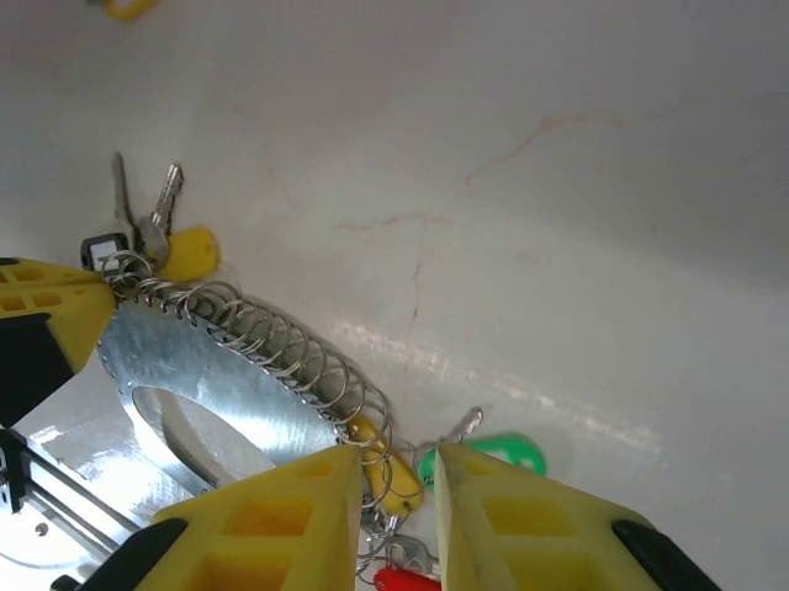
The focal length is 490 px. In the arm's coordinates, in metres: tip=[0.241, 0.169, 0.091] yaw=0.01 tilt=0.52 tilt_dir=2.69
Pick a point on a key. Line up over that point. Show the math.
Key: pixel (154, 227)
Going straight down, the gripper lands at: (506, 344)
Offset right in the image ≈ -0.172 m
Offset up in the image ≈ 0.030 m
Image right, in the arm's axes = (cos(yaw), sin(yaw)) = (cos(0.01), sin(0.01)) = (1.000, 0.010)
Image up, in the arm's axes = (-sin(yaw), cos(yaw)) = (-0.010, 1.000)
Move = offset right × image right + offset up × image up = -0.172 × (1.000, 0.010) + 0.030 × (-0.010, 1.000) = (-0.172, 0.028) m
Goal = tip + move = (0.241, 0.169) + (-0.172, 0.028) = (0.069, 0.197) m
Distance to move = √((-0.172)² + 0.028²) = 0.174 m
Lined up before moving (within 0.02 m)? 0.174 ≥ 0.02, so no
